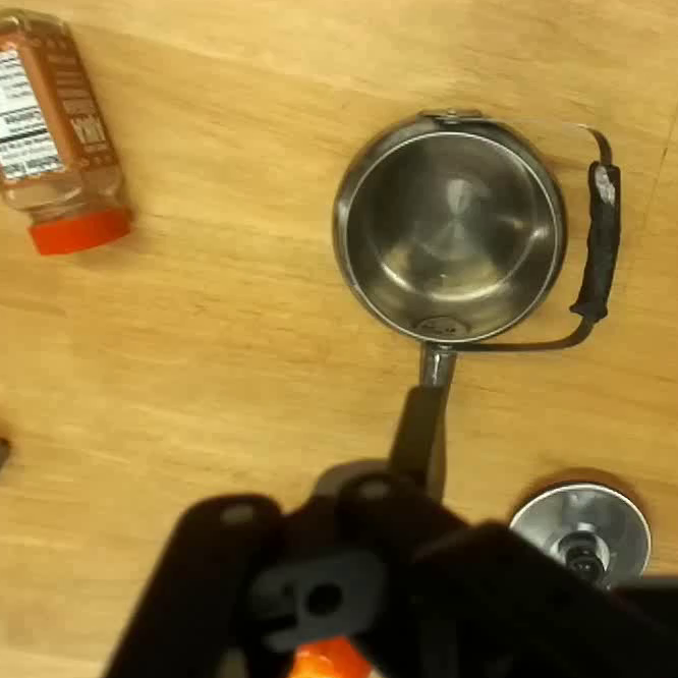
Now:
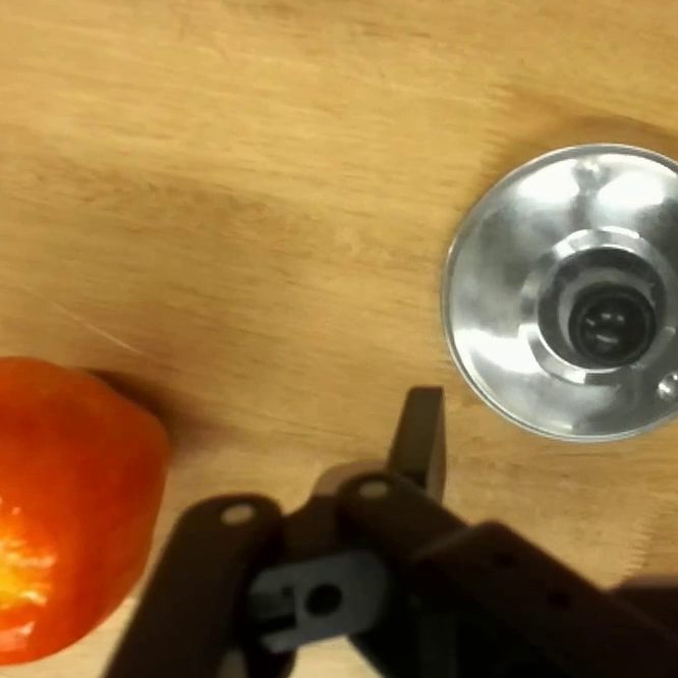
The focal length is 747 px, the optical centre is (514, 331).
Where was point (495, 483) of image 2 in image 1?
hidden
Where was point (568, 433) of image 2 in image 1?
hidden
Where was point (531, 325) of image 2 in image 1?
hidden
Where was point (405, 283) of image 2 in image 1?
hidden
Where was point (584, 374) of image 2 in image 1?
hidden
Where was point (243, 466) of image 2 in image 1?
hidden
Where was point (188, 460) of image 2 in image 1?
hidden
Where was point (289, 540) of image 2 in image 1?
on the gripper
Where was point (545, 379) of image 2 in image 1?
hidden
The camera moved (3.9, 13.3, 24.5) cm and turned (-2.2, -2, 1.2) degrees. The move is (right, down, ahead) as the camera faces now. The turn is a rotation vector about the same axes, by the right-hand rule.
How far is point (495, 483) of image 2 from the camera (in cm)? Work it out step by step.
Same point in image 1: hidden, so can't triangulate
Depth by eye ≈ 26.4 cm
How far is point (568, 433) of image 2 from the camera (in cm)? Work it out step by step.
Same point in image 1: hidden, so can't triangulate
Depth by eye ≈ 24.6 cm
